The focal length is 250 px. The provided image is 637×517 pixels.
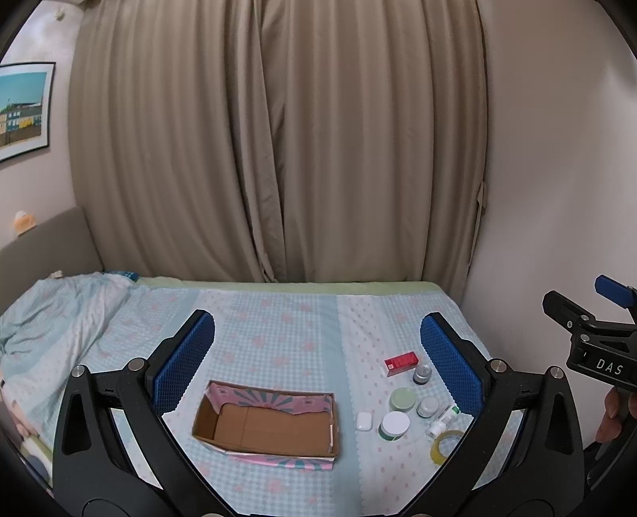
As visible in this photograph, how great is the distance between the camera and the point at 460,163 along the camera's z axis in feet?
2.757

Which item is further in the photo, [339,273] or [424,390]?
[339,273]

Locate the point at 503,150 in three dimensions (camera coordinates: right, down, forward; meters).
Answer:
(0.710, -0.372, 0.688)

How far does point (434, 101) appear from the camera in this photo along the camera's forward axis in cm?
73.7

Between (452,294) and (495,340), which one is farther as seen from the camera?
(452,294)

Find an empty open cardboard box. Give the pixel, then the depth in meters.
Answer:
(265,424), 0.450 meters

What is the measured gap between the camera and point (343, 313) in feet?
2.757

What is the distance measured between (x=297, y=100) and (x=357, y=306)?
0.784 meters

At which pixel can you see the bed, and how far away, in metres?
(278,318), 0.812 metres

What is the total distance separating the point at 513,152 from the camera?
25.05 inches

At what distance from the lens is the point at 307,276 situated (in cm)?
111.2

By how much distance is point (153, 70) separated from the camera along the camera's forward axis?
665 mm

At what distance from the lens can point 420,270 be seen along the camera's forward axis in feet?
3.408

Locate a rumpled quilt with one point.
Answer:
[52,313]

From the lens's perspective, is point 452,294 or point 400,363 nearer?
point 400,363

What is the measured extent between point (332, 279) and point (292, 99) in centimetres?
74.7

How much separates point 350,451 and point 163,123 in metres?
1.250

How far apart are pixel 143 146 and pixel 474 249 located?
155.3 cm

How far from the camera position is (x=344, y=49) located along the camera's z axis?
666 mm

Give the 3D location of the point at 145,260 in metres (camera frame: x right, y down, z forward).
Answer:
(-0.919, 0.071, 1.066)
